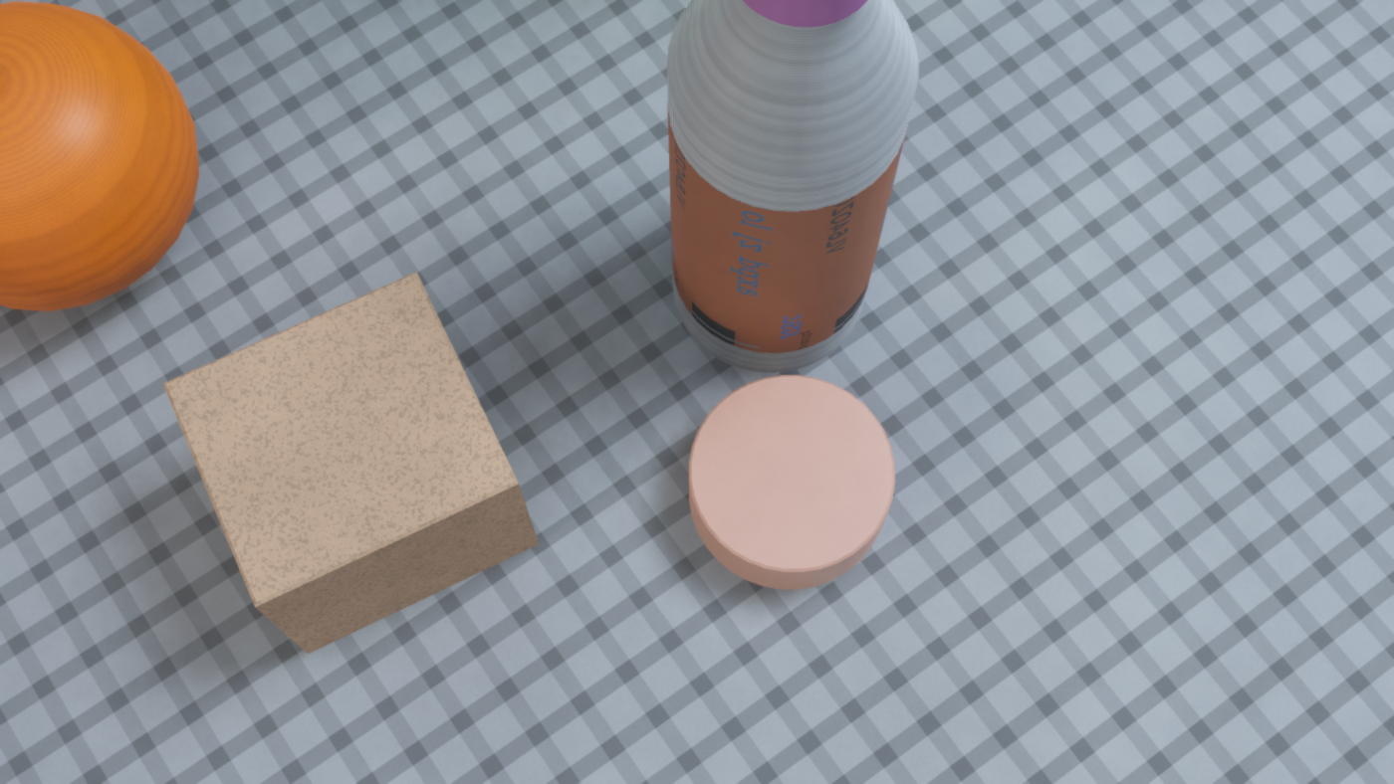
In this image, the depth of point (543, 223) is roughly 18.4 inches.
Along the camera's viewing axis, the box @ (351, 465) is 15.1 inches out.
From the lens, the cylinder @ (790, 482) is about 16.5 inches away.
